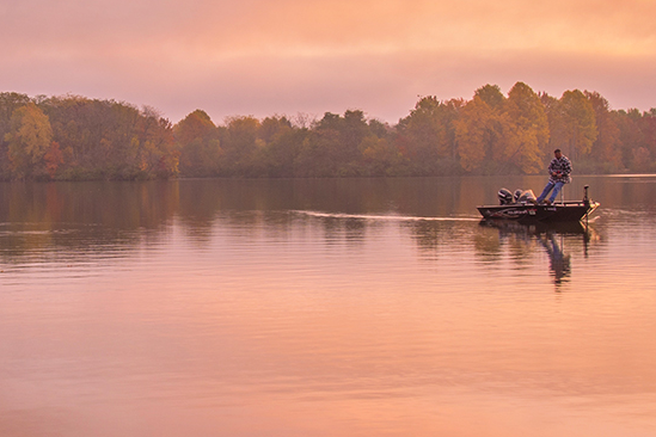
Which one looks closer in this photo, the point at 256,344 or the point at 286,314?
the point at 256,344

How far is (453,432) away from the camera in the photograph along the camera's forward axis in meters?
8.11

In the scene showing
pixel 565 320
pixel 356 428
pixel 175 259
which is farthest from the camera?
pixel 175 259

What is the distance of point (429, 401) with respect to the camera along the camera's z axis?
9.17 meters

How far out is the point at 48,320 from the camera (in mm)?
13480

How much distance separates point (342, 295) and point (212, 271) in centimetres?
437

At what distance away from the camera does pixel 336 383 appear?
985 cm

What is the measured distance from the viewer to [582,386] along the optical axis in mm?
9948

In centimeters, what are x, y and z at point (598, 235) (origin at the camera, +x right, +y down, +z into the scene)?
(765, 50, 3018)

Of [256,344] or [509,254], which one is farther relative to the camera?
[509,254]

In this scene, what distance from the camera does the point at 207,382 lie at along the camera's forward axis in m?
9.77

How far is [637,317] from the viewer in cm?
1456

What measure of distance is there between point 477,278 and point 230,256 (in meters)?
6.95

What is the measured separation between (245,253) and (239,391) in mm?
15119

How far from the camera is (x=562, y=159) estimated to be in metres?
34.7

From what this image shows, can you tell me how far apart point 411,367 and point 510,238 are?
63.5ft

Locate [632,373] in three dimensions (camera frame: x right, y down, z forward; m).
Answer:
(3.03, 1.57, 10.66)

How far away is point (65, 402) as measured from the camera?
8719 millimetres

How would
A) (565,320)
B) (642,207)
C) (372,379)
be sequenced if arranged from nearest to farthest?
1. (372,379)
2. (565,320)
3. (642,207)

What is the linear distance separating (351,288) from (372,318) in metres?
3.43

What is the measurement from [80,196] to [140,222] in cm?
3807

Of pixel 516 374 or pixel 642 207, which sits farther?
pixel 642 207

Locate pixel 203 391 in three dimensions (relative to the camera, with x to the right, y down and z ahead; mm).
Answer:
(-1177, 1639, 9381)
